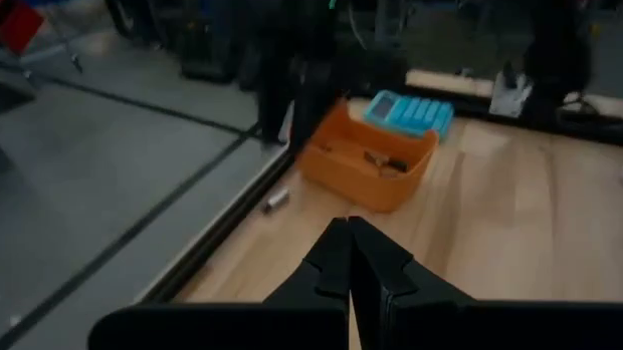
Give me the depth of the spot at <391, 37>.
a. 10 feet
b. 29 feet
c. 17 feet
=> a
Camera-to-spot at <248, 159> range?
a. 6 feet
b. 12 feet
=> a
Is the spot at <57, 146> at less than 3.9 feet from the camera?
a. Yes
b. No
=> b
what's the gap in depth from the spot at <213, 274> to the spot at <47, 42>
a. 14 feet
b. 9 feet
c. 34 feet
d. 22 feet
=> b
